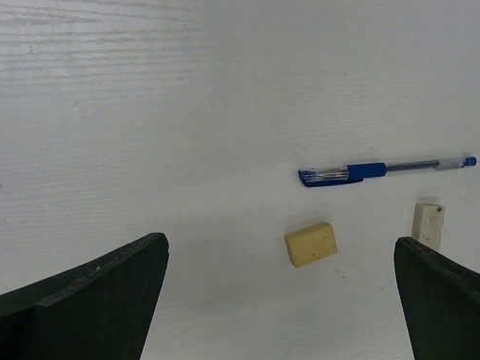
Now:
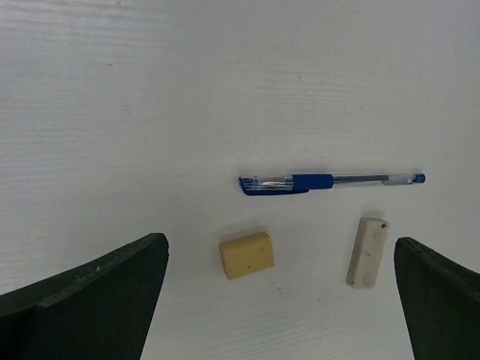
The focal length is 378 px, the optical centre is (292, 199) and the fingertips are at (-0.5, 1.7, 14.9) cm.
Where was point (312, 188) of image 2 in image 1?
[366, 176]
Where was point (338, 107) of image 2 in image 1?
[384, 99]
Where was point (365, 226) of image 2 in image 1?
[421, 212]
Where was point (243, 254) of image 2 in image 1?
[308, 242]
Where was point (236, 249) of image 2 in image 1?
[300, 238]
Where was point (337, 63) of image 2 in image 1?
[378, 58]
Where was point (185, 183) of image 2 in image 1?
[250, 179]
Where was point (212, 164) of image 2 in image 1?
[273, 160]
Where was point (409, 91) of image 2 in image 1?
[451, 78]
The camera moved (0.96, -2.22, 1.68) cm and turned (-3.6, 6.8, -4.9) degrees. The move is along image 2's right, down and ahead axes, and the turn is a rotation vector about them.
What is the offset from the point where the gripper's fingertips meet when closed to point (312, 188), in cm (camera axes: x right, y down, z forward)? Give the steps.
In image 1: (366, 176)
Lens distortion: small
Without the rotation = (366, 176) rotated by (3.6, -6.8, 4.9) degrees = (323, 157)
Disparity in y = 157 - 188 = -31 px
Pixels from centre = 157 - 199 = -42 px
Depth = (focal length * move down - pixels from centre * move ahead) / disparity = (378 * (-2.22) - (-42) * 1.68) / (-31) = (-839.16 - (-70.56)) / (-31) = -768.6 / (-31) = 24.8 cm
Right of the camera = (x - centre x) * depth / focal length = (312 - 292) * 24.8 / 378 = 1.3 cm
Down from the camera = (y - centre y) * depth / focal length = (188 - 199) * 24.8 / 378 = -0.7 cm
Offset = (right, down, depth) - fingertips = (1.3, -0.7, 24.8) - (-0.5, 1.7, 14.9) = (1.8, -2.4, 9.9) cm
If I closed now, would that point be between the fingertips? no
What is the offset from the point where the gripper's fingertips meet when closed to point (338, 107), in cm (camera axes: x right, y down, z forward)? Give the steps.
In image 1: (384, 99)
Lens distortion: small
Without the rotation = (384, 99) rotated by (3.6, -6.8, 4.9) degrees = (348, 82)
Disparity in y = 82 - 107 = -25 px
Pixels from centre = 82 - 199 = -117 px
Depth = (focal length * move down - pixels from centre * move ahead) / disparity = (378 * (-2.22) - (-117) * 1.68) / (-25) = (-839.16 - (-196.56)) / (-25) = -642.6 / (-25) = 25.7 cm
Right of the camera = (x - centre x) * depth / focal length = (338 - 292) * 25.7 / 378 = 3.1 cm
Down from the camera = (y - centre y) * depth / focal length = (107 - 199) * 25.7 / 378 = -6.3 cm
Offset = (right, down, depth) - fingertips = (3.1, -6.3, 25.7) - (-0.5, 1.7, 14.9) = (3.6, -8.0, 10.8) cm
If I closed now, would that point be between the fingertips? no
